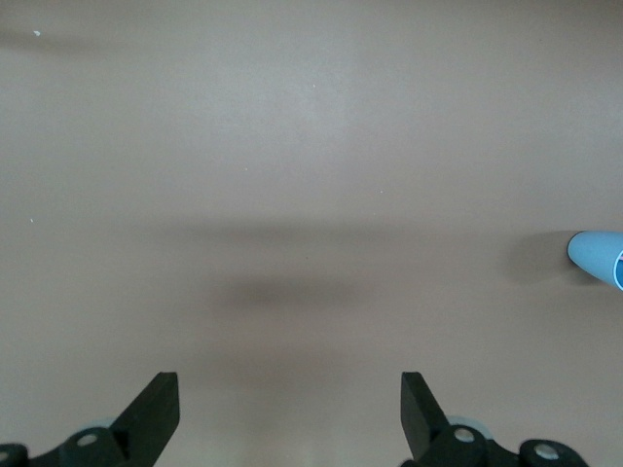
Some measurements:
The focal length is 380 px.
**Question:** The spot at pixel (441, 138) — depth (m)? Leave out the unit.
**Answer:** 0.545

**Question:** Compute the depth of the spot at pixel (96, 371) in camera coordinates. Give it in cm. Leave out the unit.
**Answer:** 59.9

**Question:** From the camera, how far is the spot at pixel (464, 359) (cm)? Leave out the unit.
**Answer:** 62.9

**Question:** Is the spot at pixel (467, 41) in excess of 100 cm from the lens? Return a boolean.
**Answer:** False

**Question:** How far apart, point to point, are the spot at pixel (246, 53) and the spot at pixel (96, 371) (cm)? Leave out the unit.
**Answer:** 53.8

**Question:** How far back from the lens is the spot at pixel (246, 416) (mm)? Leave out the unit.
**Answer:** 633

